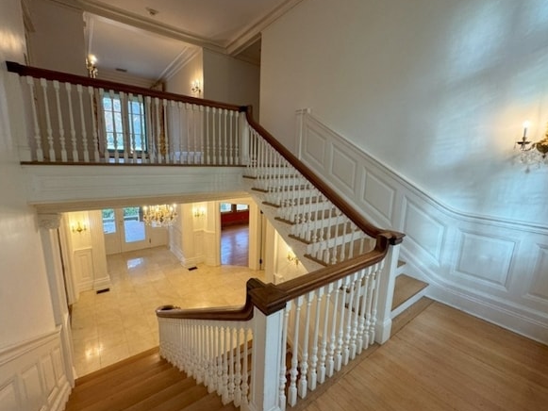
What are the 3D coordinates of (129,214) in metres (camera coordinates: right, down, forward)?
(-4.87, 0.30, 8.18)

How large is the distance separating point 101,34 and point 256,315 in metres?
6.03

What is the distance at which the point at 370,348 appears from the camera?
2.07m

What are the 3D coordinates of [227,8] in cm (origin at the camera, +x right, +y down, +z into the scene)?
(-76, -319, 400)

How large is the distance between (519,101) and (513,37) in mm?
551

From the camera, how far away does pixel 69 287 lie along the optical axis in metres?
4.64

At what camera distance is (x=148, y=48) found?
17.2ft

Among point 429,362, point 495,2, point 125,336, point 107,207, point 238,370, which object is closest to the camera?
point 238,370

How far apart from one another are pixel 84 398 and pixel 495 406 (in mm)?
3727

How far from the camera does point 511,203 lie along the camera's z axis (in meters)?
2.35

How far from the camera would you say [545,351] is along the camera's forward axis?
2.13 metres

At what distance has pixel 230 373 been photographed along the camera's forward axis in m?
1.68

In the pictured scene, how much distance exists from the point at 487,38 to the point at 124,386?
16.7ft

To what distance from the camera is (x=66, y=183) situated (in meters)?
2.37

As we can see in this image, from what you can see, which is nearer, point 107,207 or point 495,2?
point 495,2

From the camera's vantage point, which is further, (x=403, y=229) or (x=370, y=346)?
(x=403, y=229)

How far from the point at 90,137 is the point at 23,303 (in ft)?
10.6

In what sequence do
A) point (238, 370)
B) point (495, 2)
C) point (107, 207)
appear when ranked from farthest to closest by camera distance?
point (107, 207) > point (495, 2) > point (238, 370)

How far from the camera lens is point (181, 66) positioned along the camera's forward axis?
5.90 meters

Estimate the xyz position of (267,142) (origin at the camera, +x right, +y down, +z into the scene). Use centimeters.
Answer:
(-10, -81, 320)

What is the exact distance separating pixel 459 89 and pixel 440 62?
363 mm

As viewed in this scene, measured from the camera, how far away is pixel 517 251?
235 cm
